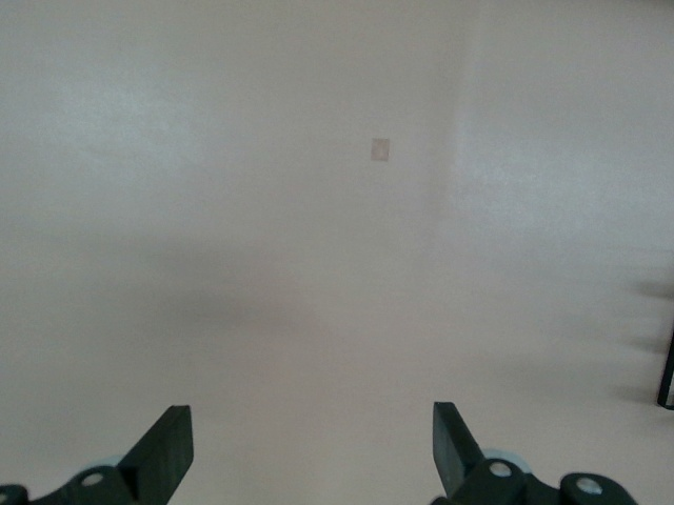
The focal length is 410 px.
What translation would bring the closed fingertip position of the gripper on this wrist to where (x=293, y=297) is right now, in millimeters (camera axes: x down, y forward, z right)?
(-6, 406, -55)

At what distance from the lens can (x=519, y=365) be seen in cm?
56.9

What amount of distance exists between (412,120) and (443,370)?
1.137ft

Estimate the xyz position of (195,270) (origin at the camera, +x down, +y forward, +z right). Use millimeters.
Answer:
(19, 572, -203)

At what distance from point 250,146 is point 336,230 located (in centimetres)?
16.2

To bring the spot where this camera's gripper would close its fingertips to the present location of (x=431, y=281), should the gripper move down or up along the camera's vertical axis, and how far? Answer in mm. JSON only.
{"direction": "up", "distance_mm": 29}

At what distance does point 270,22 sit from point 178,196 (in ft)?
0.851

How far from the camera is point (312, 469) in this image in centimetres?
60.2

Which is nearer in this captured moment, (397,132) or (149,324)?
(397,132)

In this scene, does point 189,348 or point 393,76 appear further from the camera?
point 189,348

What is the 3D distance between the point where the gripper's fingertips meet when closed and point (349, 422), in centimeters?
46.2

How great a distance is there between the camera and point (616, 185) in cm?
53.4

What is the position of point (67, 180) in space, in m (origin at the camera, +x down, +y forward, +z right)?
(-0.107, 0.563, -0.379)

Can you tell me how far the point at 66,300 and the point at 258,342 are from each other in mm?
285

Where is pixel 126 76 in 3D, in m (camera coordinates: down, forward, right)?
(-0.243, 0.542, -0.286)

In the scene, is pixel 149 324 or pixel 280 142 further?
pixel 149 324

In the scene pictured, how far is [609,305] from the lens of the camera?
0.554m

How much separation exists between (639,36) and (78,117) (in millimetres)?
740

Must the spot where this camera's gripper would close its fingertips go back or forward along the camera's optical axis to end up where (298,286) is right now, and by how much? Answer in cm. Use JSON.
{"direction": "forward", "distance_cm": 40.4}

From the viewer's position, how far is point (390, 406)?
1.918 ft

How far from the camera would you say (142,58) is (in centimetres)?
53.9

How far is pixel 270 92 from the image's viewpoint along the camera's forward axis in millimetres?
537

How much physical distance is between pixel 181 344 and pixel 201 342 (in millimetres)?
30

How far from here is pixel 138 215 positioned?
22.24 inches

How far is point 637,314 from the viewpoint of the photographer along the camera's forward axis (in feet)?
1.817
